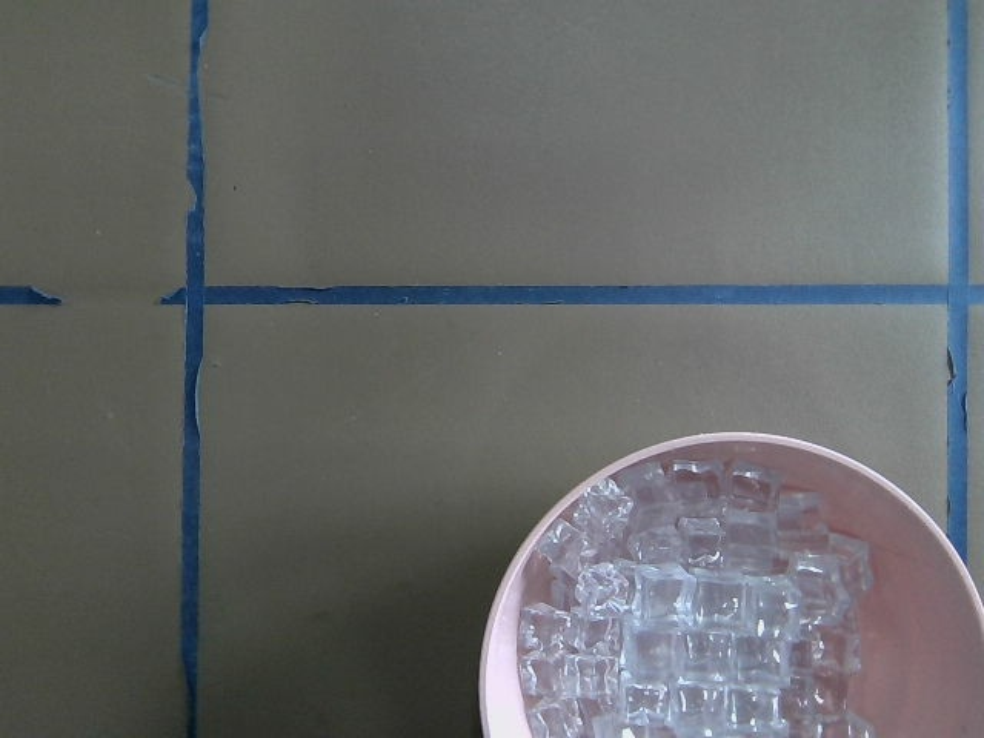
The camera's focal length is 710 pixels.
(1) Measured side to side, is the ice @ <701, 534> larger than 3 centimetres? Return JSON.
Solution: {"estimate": false}
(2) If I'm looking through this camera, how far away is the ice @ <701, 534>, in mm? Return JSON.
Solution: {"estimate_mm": 324}
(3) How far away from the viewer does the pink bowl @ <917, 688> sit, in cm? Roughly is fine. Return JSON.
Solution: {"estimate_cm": 31}
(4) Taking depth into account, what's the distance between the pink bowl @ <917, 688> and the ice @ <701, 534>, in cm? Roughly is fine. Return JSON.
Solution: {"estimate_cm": 11}
